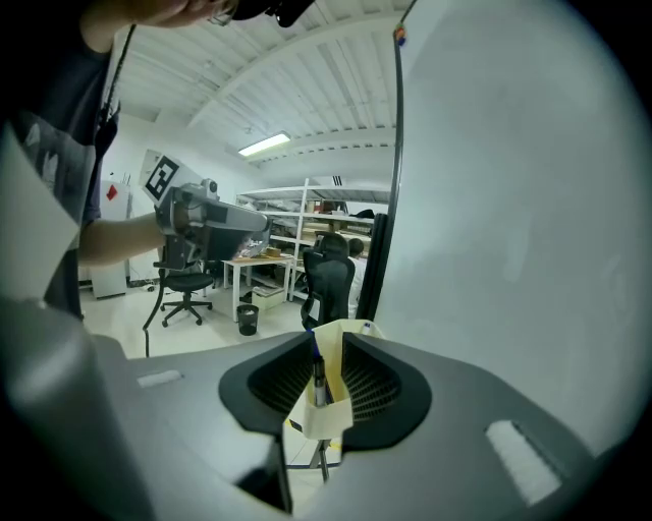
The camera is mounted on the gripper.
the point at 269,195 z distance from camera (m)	2.90
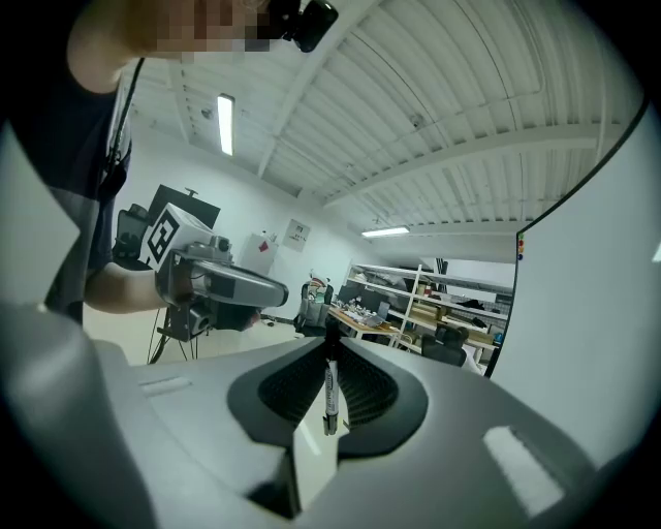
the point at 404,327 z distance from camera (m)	2.43
